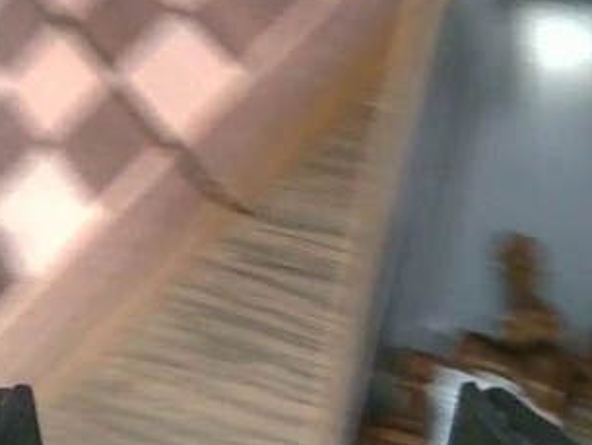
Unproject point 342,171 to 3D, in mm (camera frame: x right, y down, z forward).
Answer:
(14, -15, 228)

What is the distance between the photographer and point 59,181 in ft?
0.749

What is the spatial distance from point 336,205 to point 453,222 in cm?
3.4

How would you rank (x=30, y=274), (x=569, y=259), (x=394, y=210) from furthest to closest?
(x=30, y=274) > (x=569, y=259) > (x=394, y=210)

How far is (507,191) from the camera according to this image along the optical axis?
212mm

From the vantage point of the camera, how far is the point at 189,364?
229 millimetres

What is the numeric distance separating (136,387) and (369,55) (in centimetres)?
12.1

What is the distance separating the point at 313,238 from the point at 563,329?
2.81 inches

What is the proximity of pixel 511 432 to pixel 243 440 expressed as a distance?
14.4 cm

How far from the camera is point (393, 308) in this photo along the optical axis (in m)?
0.186

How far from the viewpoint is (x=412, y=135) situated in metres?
0.170

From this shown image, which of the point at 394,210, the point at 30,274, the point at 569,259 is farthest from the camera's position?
the point at 30,274

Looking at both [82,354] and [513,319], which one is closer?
[513,319]

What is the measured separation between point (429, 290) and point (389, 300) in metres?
0.033

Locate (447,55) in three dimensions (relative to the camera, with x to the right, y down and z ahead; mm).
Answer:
(38, -42, 191)

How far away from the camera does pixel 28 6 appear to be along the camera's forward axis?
0.249m

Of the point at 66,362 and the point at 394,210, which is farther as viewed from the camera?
the point at 66,362

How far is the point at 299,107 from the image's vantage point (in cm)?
20.9

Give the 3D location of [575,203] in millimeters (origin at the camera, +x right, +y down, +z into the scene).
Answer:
(73, -5, 206)

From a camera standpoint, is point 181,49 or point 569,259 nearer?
point 569,259

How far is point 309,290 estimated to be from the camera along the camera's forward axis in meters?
0.223

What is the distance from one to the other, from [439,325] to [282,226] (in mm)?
54

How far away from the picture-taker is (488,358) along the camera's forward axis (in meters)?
0.191
